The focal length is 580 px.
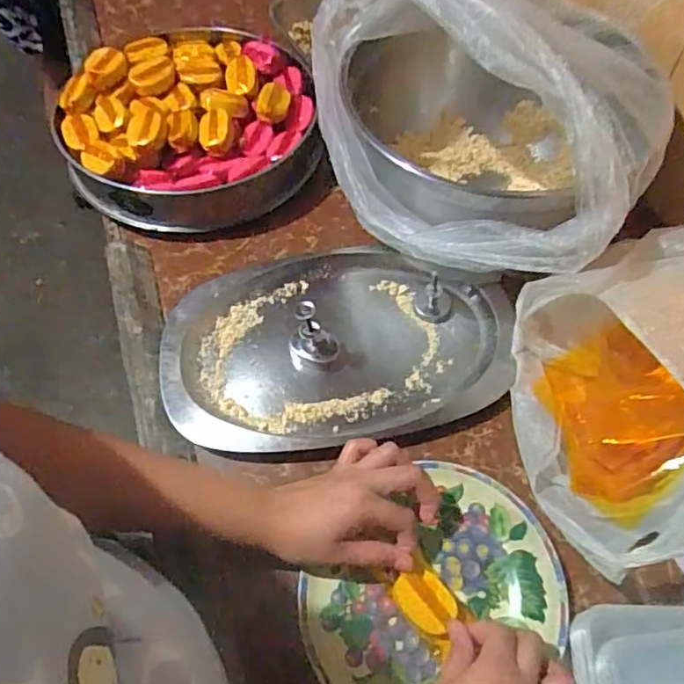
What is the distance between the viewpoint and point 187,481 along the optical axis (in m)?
0.452

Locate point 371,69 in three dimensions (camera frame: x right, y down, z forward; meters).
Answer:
(0.033, -0.294, 0.626)

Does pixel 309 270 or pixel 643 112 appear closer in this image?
pixel 643 112

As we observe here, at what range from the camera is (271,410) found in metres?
0.570

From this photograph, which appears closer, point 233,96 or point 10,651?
point 10,651

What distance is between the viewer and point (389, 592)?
477 mm

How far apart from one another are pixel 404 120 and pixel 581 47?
238 millimetres

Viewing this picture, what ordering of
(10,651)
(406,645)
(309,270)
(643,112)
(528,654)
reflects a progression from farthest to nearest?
1. (309,270)
2. (643,112)
3. (406,645)
4. (528,654)
5. (10,651)

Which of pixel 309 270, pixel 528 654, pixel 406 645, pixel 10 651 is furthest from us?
pixel 309 270

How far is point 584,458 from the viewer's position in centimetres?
50.8

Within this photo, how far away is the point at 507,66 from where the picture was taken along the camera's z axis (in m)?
0.495

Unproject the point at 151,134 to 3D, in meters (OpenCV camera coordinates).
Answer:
(-0.211, -0.231, 0.663)

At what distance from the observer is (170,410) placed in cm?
55.2

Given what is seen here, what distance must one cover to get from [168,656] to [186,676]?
15 millimetres

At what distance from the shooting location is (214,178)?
26.12 inches

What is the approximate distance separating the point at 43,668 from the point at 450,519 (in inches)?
14.15

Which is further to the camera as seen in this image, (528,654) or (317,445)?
(317,445)

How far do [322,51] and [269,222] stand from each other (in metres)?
0.194

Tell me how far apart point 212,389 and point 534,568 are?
1.108ft

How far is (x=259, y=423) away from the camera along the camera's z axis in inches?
22.07

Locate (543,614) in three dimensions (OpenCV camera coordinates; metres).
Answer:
(0.161, 0.218, 0.453)

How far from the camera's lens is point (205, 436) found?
21.22 inches

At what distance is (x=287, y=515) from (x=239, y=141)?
0.454m
